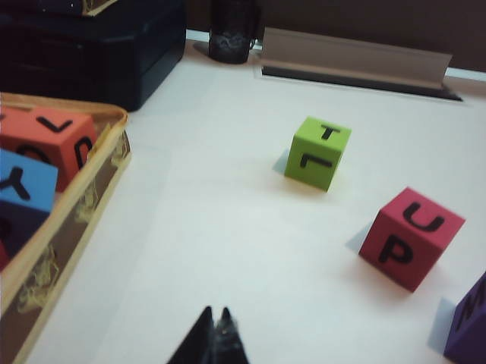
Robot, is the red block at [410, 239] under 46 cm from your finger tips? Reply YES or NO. YES.
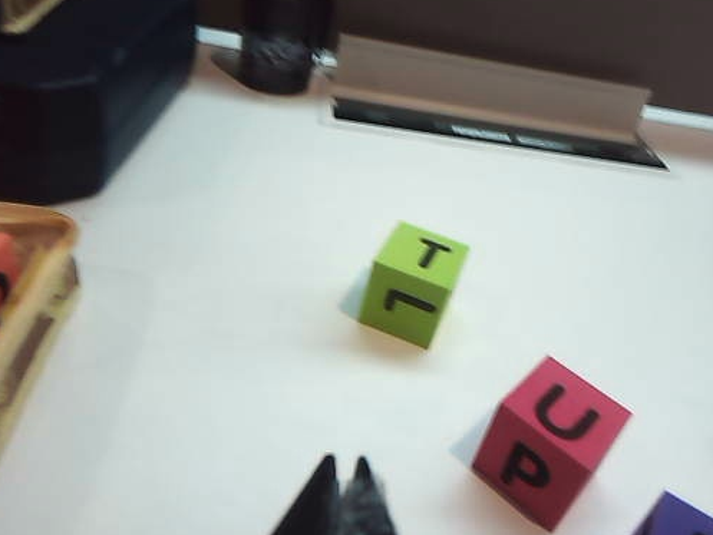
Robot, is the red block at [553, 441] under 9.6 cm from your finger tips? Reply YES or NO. NO.
